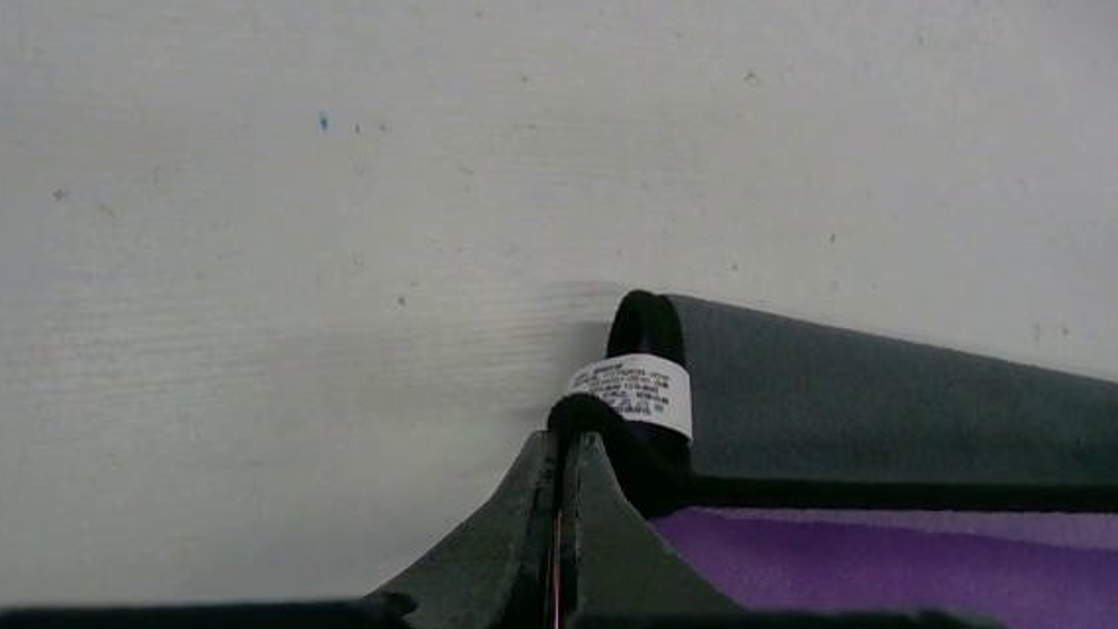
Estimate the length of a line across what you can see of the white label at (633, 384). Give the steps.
Real size ≈ 2.6 cm
Endpoints: (583, 368), (690, 403)
Size in pixels = sqrt((690 - 583)^2 + (403 - 368)^2) = 113 px
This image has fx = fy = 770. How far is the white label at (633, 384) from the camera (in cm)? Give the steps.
Distance = focal length * real size / size in pixels = 770 * 2.6 / 113 = 17.7 cm
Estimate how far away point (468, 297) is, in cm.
25.1
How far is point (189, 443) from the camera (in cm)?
22.0
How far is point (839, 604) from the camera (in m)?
0.26
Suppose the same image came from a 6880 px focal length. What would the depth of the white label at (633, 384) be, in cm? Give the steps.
Distance = focal length * real size / size in pixels = 6880 * 2.6 / 113 = 158.3 cm
